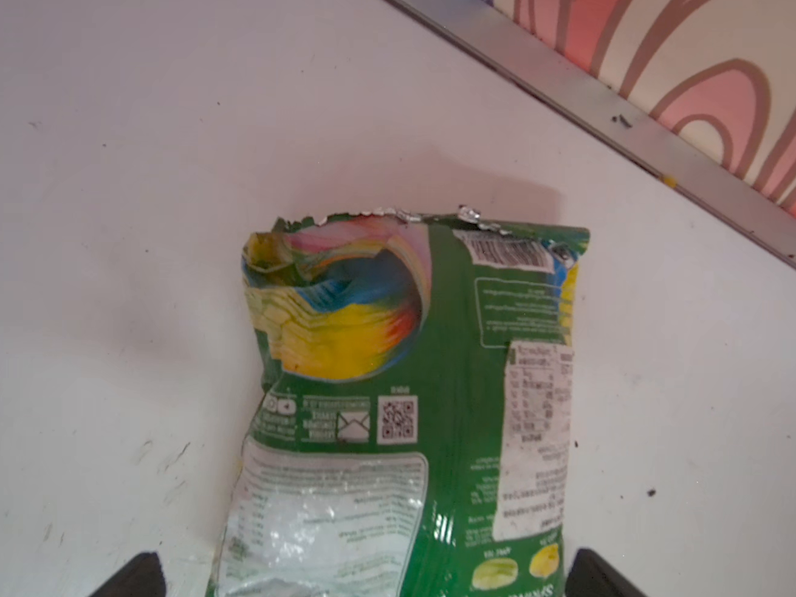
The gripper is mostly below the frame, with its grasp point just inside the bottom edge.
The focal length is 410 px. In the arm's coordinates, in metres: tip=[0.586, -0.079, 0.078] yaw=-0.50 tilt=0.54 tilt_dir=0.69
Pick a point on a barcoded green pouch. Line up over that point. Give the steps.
Barcoded green pouch: at (387, 560)
Spot straight below the gripper: (340, 540)
Error right in the image ≈ 0.015 m
Error up in the image ≈ -0.009 m
Image right, in the arm's axes = (cos(yaw), sin(yaw)) = (cos(-0.50), sin(-0.50)) = (0.878, -0.479)
Image up, in the arm's axes = (-sin(yaw), cos(yaw)) = (0.479, 0.878)
Move = error right * image right + error up * image up = 0.015 * (0.878, -0.479) + (-0.009) * (0.479, 0.878) = (0.009, -0.015) m
Target = tip + move = (0.586, -0.079) + (0.009, -0.015) = (0.595, -0.094) m
Length of the move = sqrt(0.009^2 + (-0.015)^2) = 0.017 m
Lined up before the move (within 0.02 m)? 0.017 < 0.02, so yes
